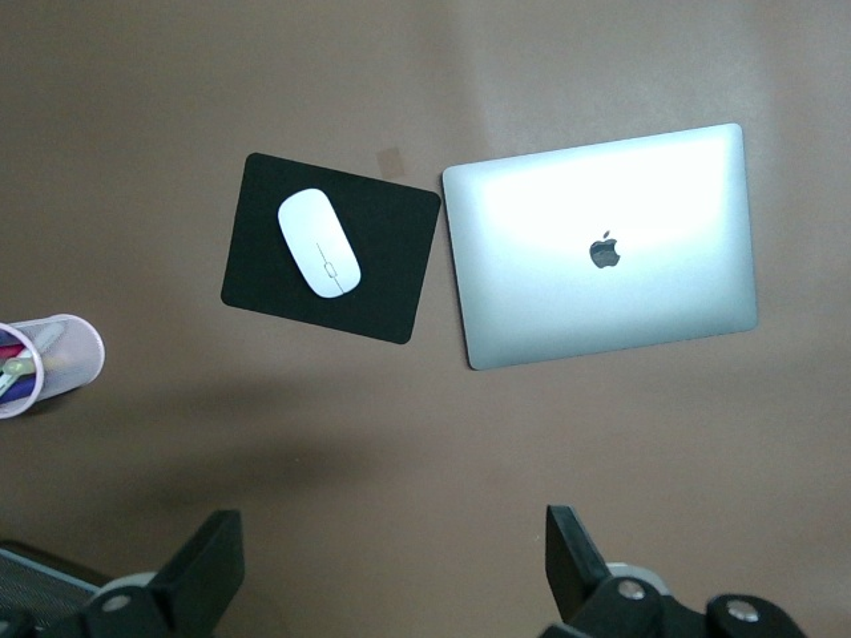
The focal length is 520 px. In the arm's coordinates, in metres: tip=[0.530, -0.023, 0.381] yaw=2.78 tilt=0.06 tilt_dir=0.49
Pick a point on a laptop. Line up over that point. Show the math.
Laptop: at (607, 246)
Going straight down, the gripper lands at: (433, 336)
Error right in the picture ≈ 0.179 m
Error up in the picture ≈ 0.091 m
Picture right, in the arm's axes = (cos(yaw), sin(yaw)) = (cos(2.78), sin(2.78)) = (-0.935, 0.354)
Picture up, in the arm's axes = (-sin(yaw), cos(yaw)) = (-0.354, -0.935)
Move = error right * picture right + error up * picture up = 0.179 * (-0.935, 0.354) + 0.091 * (-0.354, -0.935) = (-0.200, -0.022) m
Target = tip + move = (0.530, -0.023) + (-0.200, -0.022) = (0.330, -0.045) m
Length of the move = sqrt((-0.200)^2 + (-0.022)^2) = 0.201 m
Lined up before the move (within 0.02 m)? 0.201 >= 0.02, so no
